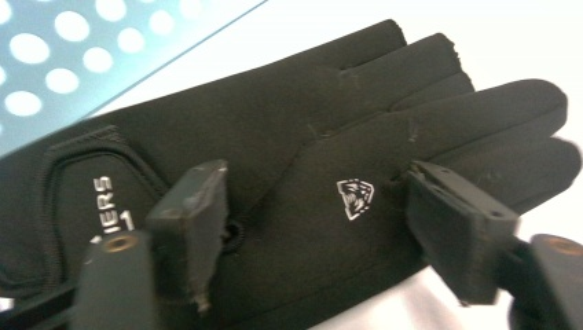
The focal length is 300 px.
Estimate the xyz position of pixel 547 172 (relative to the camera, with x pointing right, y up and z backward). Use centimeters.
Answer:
(8.6, -0.3, -9.9)

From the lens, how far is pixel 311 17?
157 millimetres

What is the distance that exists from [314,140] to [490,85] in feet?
0.273

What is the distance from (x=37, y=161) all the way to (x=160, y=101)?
4.2cm

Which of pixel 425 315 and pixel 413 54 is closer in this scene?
pixel 425 315

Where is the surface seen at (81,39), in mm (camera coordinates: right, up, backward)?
(-76, 46, -108)

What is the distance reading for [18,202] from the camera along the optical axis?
9.1 cm

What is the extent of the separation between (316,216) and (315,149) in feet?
0.077

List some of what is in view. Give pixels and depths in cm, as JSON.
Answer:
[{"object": "glove", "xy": [289, 138], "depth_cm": 10.7}, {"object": "basket", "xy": [70, 57], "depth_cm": 10.9}]

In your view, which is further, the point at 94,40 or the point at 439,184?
the point at 94,40

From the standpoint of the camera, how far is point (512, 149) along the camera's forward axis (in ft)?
0.339

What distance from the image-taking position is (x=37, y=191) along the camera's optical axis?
3.59 inches

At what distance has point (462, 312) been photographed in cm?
8.8

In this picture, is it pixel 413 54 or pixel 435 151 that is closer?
pixel 435 151

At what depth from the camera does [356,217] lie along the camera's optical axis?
96mm

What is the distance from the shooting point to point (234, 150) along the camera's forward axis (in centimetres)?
10.3

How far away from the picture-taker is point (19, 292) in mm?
84

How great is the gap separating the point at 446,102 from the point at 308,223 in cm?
7.0
